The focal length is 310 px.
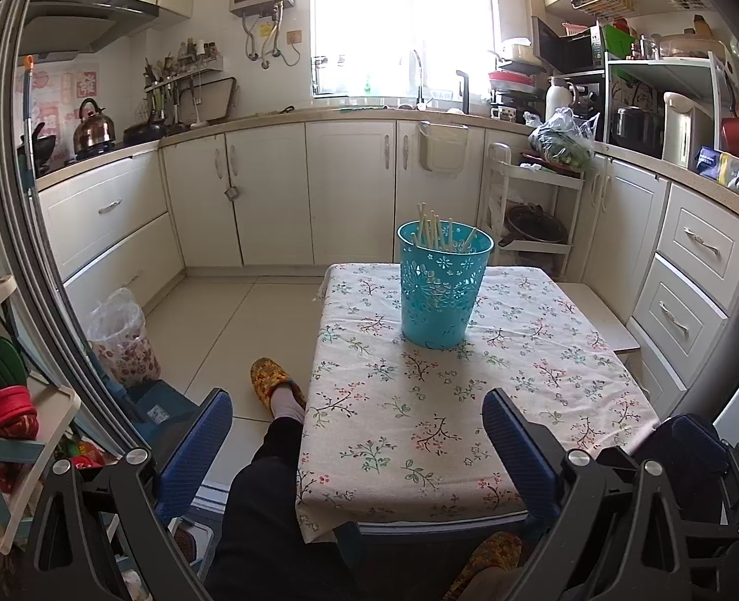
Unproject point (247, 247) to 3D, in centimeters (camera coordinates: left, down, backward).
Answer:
(58.6, -25.8, -140.9)

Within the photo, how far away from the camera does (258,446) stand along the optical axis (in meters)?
0.739

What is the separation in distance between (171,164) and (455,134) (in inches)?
49.86

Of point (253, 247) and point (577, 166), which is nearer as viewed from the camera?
point (577, 166)

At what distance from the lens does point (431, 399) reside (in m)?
0.369

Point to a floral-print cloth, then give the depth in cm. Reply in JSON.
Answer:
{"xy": [459, 430], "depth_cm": 32.5}

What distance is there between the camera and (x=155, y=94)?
122.6 centimetres

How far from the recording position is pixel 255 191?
125.7cm

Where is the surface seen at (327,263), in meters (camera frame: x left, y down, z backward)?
(0.197, -0.176, -1.451)

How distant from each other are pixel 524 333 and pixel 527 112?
121.4 cm

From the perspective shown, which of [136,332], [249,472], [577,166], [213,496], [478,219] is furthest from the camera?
[478,219]

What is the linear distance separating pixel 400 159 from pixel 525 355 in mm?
994

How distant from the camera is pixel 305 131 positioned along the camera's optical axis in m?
1.119

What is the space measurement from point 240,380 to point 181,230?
0.922 meters

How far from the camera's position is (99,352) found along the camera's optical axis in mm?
681

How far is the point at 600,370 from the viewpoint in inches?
15.07

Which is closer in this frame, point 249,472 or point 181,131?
point 249,472

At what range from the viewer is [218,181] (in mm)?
1224

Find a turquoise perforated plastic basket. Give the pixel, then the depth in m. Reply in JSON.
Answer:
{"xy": [443, 290], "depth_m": 0.390}
